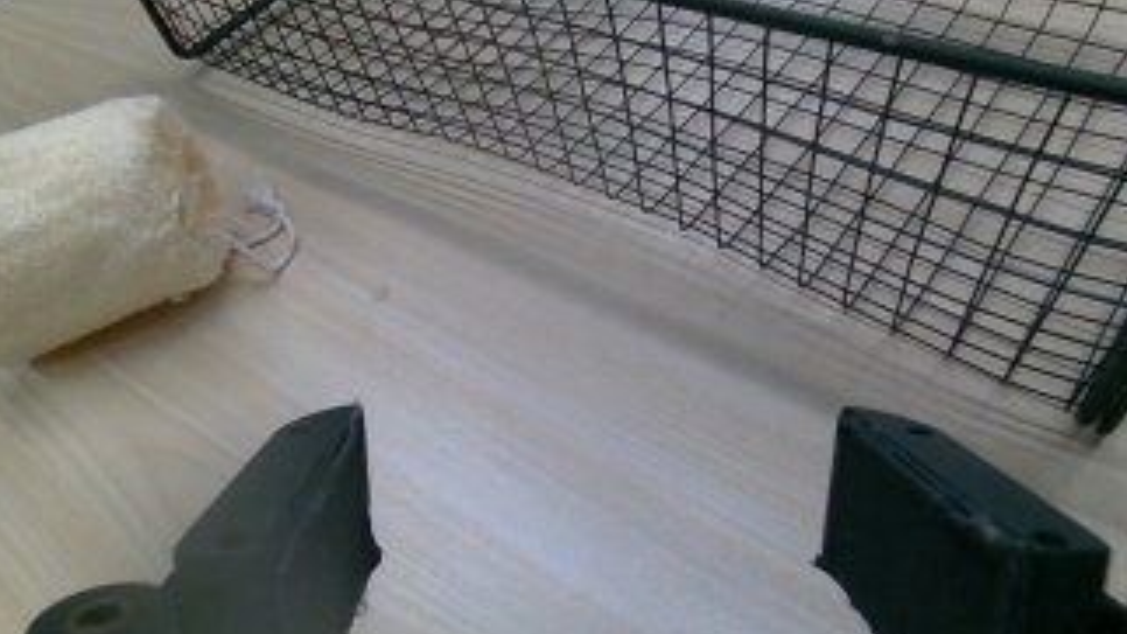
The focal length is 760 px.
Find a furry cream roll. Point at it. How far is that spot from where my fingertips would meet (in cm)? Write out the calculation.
Where the fingertips would meet: at (590, 453), depth ~ 11.2 cm
Furry cream roll: at (50, 222), depth ~ 20.6 cm
Forward = object depth - fingertip depth = 20.6 - 11.2 = 9.4 cm
Right of the fingertips ~ -14.0 cm
Down from the fingertips ~ -5.7 cm
Total distance = sqrt(forward**2 + right**2 + down**2) = sqrt(9.4**2 + (-14.0)**2 + (-5.7)**2) = 17.8 cm
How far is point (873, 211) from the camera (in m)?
0.211
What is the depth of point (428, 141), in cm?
27.3
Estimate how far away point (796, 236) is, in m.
0.212
